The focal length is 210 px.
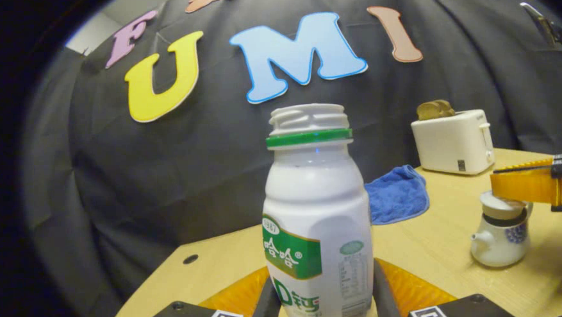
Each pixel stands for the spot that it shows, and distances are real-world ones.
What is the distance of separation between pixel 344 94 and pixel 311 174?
1.801ft

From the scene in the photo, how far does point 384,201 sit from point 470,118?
0.313m

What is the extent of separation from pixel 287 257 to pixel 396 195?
1.295ft

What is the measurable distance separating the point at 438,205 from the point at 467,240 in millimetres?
142

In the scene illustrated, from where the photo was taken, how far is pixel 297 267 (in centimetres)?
7.8

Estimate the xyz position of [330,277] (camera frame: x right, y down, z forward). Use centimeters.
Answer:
(2.0, 6.2, 7.7)

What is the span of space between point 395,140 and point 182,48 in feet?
2.642

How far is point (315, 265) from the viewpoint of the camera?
0.250 ft

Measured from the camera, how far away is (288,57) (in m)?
0.556

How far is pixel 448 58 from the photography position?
50.3 centimetres

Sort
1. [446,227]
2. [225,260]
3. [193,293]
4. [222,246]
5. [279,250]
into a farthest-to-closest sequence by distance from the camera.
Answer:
[222,246]
[225,260]
[193,293]
[446,227]
[279,250]

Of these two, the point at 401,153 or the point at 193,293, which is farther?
the point at 401,153

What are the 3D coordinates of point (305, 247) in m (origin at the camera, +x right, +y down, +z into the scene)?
(0.009, 0.041, 0.076)

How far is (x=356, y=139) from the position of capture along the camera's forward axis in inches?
22.09

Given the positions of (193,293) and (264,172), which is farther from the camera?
(264,172)

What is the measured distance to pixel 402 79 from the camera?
53.6 centimetres

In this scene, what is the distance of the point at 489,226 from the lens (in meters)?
0.113

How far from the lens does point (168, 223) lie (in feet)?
2.059

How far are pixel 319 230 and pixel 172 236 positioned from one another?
75.9 centimetres

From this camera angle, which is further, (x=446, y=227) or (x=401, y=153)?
(x=401, y=153)

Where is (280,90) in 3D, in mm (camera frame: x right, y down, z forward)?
(-9, -219, 560)

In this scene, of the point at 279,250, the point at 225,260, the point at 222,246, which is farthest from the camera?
the point at 222,246

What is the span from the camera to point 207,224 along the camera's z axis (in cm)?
61.4
